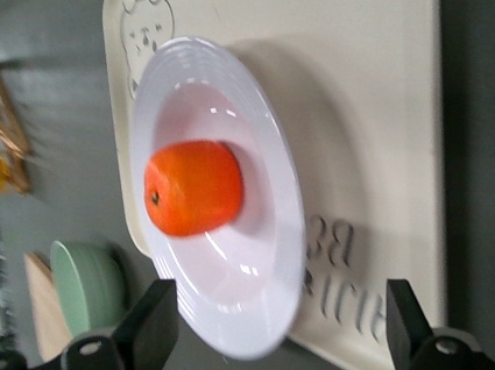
Query: How wide does the orange measure, in cm? Roughly is fine.
Result: 7 centimeters
Query: Say which is nearer to the lens: the orange or the plate at column 237, row 272.
Result: The orange
Query: For this image, determine the depth of the wooden cutting board. [cm] Roughly is fine.
Result: 85 centimeters
